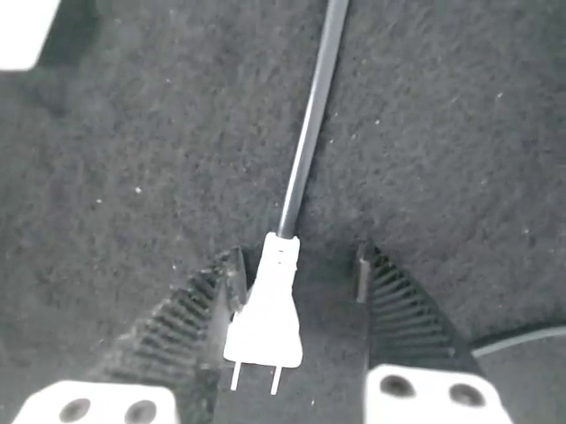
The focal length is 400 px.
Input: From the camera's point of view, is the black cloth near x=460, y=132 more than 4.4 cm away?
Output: Yes
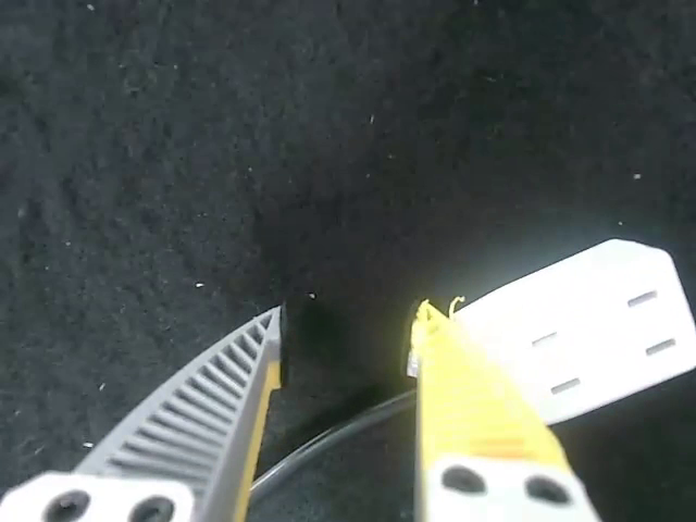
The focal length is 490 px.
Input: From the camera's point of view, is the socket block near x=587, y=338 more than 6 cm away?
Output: Yes
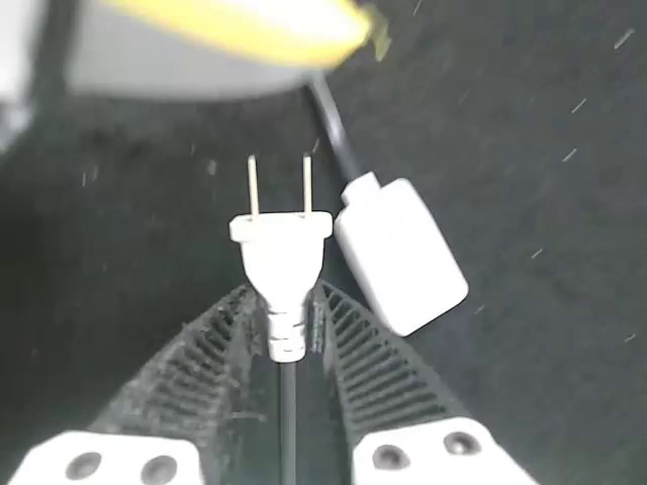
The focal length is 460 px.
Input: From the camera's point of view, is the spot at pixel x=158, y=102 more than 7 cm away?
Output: Yes
